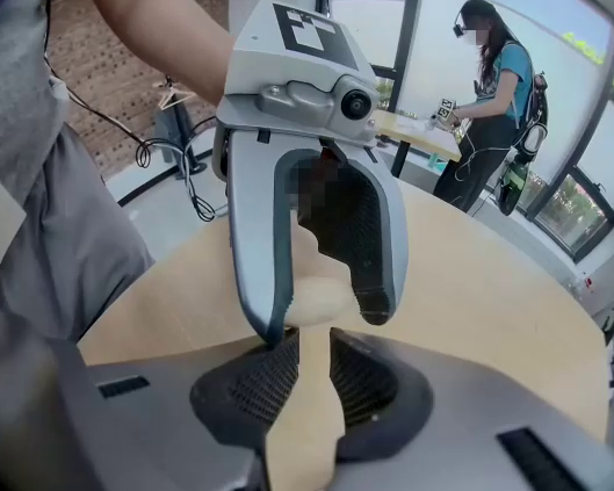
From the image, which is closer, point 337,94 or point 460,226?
point 337,94

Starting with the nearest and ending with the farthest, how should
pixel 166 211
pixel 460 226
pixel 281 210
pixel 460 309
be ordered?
pixel 281 210 → pixel 460 309 → pixel 460 226 → pixel 166 211

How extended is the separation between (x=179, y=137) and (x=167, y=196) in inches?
27.19

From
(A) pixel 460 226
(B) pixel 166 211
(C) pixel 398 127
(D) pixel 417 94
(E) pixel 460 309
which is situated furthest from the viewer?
(B) pixel 166 211

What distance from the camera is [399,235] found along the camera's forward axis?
0.367 ft

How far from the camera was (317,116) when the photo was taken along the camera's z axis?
0.105 meters

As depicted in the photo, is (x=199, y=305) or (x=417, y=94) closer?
(x=199, y=305)

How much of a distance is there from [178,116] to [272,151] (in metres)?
2.372

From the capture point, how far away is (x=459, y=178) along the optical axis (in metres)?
0.846

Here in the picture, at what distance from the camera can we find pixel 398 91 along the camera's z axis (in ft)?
3.875

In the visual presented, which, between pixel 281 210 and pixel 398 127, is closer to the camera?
pixel 281 210

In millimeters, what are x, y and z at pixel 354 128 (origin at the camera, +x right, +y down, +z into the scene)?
(35, -88, 114)

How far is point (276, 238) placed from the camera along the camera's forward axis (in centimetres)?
9.7

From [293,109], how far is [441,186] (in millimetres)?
1362

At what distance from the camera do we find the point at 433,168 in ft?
4.266

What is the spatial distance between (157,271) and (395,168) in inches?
60.44

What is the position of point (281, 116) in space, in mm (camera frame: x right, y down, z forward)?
(-18, -88, 104)

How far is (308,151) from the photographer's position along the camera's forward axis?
10.9 centimetres

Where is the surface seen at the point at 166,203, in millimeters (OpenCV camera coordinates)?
(-1495, -439, 1576)

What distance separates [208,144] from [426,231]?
2780 mm

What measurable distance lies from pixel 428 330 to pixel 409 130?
1073mm

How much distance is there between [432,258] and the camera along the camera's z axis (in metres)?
0.217

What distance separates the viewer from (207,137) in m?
2.016
